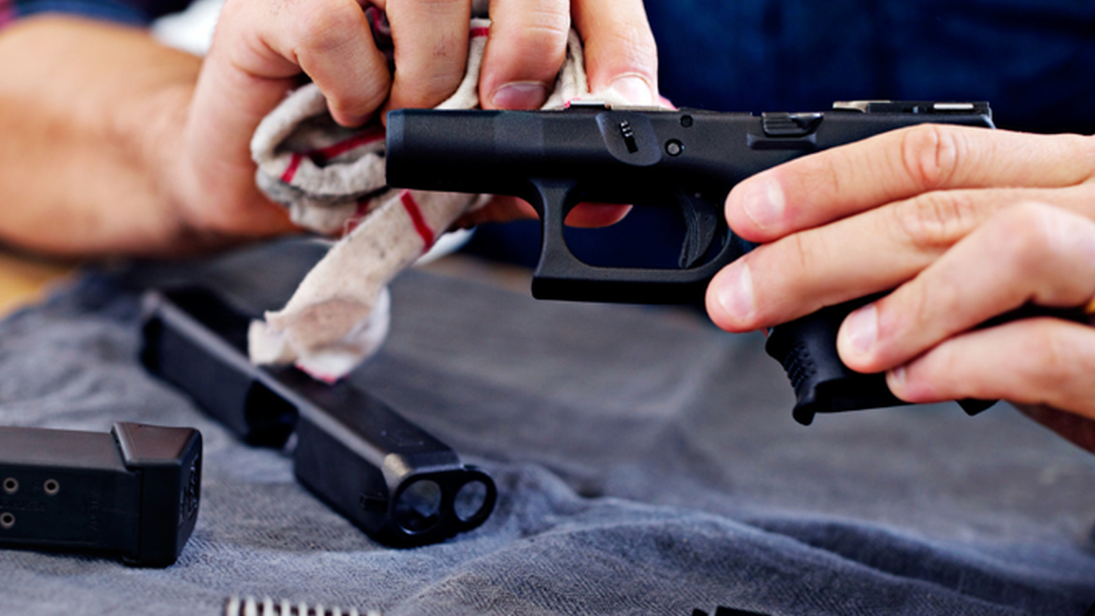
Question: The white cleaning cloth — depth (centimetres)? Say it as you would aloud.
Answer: forty-eight centimetres

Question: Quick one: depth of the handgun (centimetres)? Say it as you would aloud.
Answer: forty-two centimetres

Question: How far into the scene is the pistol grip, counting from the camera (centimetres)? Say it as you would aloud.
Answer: forty-one centimetres

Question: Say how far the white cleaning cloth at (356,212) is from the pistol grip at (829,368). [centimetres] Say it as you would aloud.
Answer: sixteen centimetres

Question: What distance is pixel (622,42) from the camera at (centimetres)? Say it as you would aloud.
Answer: forty-six centimetres

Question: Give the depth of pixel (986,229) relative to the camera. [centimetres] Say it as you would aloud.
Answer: thirty-eight centimetres

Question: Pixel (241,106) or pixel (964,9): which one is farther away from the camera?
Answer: pixel (964,9)

